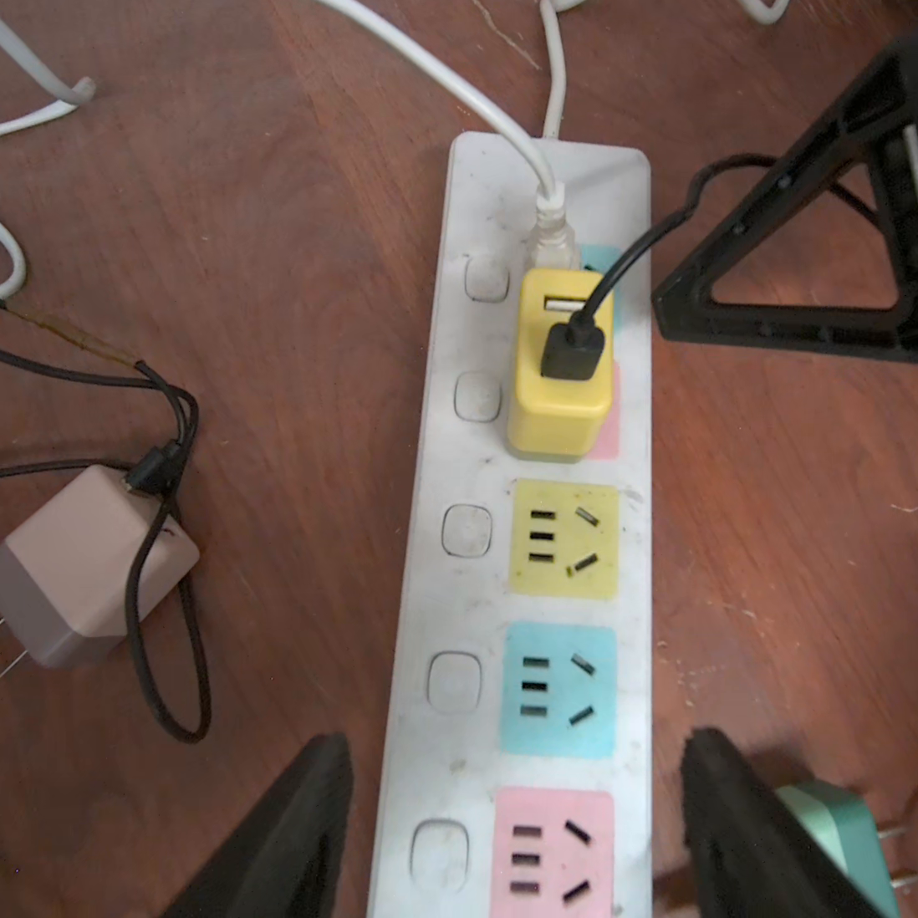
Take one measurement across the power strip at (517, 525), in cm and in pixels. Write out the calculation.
Real size ≈ 7.7 cm
Edges: (410, 524), (652, 527)
Size in the image = √((652 - 410)² + (527 - 524)²) = 242 px
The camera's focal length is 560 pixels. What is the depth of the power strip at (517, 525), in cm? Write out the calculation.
Depth = focal length · real size / size in the image = 560 · 7.7 / 242 = 17.8 cm
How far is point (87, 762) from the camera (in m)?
0.18
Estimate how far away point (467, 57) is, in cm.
25.9
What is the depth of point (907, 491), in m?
0.22
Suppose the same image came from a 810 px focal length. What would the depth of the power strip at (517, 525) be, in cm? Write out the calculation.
Depth = focal length · real size / size in the image = 810 · 7.7 / 242 = 25.8 cm
